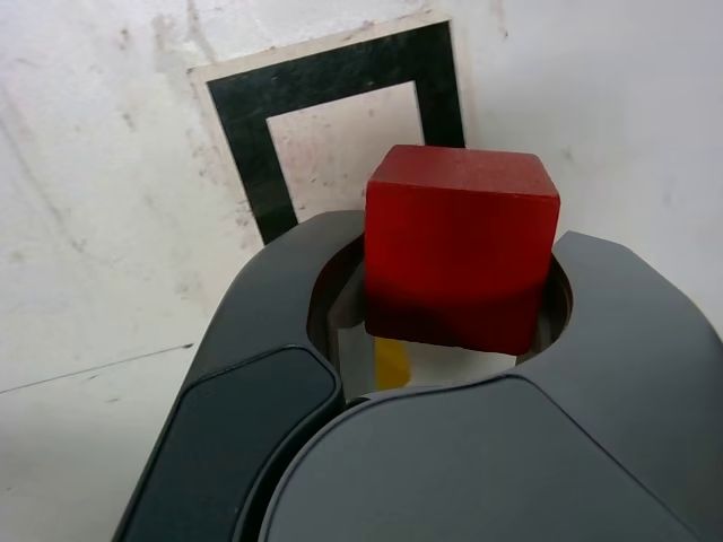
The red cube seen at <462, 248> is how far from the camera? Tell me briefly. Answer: In this image, the depth of the red cube seen at <462, 248> is roughly 9.5 centimeters.
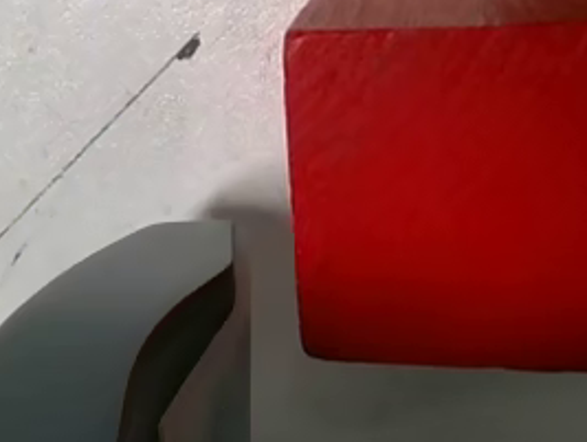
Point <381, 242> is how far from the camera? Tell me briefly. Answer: In this image, the depth of point <381, 242> is roughly 10.0 centimeters.
